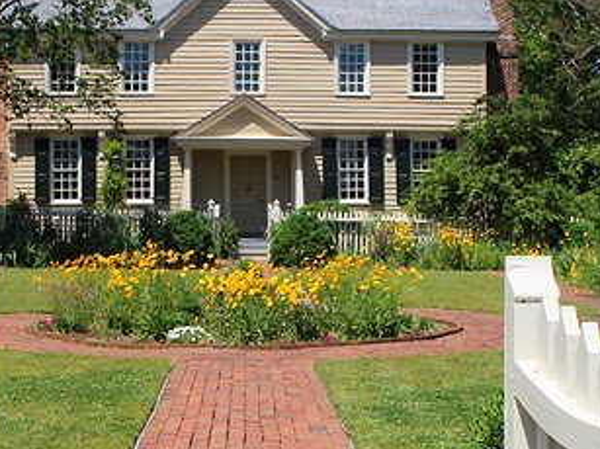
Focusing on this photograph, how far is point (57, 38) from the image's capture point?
2920cm

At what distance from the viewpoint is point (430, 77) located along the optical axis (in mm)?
36553

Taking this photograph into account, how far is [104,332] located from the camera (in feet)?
53.0

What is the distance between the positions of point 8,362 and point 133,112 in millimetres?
22796

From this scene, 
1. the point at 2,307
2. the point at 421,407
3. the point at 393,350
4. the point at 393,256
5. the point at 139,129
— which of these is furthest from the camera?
the point at 139,129

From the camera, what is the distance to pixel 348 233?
31.7 m

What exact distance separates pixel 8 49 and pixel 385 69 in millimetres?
11037

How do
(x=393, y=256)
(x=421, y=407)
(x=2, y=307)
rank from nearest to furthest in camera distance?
(x=421, y=407) < (x=2, y=307) < (x=393, y=256)

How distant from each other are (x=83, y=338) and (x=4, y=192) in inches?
808

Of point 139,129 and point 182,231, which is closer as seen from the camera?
point 182,231

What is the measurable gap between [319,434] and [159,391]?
227 cm

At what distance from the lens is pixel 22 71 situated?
35.9 m

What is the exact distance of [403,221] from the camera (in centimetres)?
3233

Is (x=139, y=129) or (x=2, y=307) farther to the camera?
(x=139, y=129)

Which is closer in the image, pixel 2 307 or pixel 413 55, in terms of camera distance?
pixel 2 307

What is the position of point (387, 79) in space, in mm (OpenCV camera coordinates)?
(2290, -3803, 36464)

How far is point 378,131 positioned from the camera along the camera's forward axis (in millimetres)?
36390

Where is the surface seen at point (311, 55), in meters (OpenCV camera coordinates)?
(0.30, -4.40, 36.25)

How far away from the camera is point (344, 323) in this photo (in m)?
16.3

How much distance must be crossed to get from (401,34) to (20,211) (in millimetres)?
10879

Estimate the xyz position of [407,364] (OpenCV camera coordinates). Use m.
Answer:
(1.05, 1.37, 13.75)

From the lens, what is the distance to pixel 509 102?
33.3 meters

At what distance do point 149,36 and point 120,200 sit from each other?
434cm
